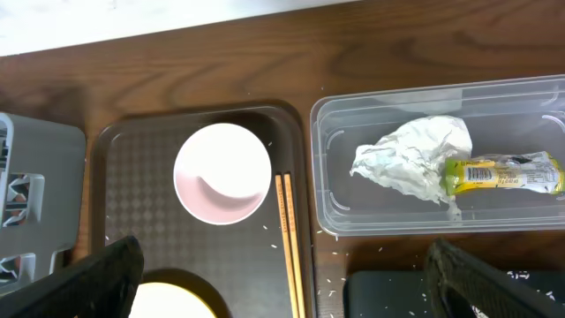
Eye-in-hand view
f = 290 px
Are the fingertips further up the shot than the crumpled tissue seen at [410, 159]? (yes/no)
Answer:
No.
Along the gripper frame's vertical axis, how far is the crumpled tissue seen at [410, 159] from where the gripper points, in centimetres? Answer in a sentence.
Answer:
For the arm to point straight at the crumpled tissue seen at [410, 159], its up/down shift in the gripper frame is 6.9 centimetres down.
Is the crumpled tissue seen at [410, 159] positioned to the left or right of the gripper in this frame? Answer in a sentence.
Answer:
The answer is right.
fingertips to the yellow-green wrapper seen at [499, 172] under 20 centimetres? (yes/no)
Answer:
no
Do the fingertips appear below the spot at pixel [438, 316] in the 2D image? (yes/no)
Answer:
No.
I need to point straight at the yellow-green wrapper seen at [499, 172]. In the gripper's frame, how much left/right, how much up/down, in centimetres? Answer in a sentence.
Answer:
In the tool frame, pointing the fingers straight at the yellow-green wrapper seen at [499, 172] calls for a shift of 23.7 centimetres to the right and 7.2 centimetres down.
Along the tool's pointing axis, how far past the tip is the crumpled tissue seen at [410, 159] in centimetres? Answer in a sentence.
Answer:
The crumpled tissue seen at [410, 159] is 23.3 centimetres ahead.
